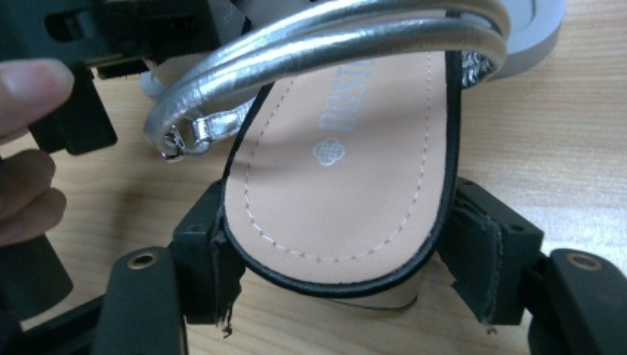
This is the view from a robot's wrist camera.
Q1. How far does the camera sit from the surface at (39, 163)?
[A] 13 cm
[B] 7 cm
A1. [A]

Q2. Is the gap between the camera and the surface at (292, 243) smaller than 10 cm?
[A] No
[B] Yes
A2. [B]

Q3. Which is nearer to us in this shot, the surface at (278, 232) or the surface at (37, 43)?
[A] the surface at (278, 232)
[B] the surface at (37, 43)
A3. [A]

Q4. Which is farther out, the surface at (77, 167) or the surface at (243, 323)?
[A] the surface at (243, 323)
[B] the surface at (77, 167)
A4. [B]

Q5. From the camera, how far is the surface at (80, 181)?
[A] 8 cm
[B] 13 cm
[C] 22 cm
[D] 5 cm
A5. [C]

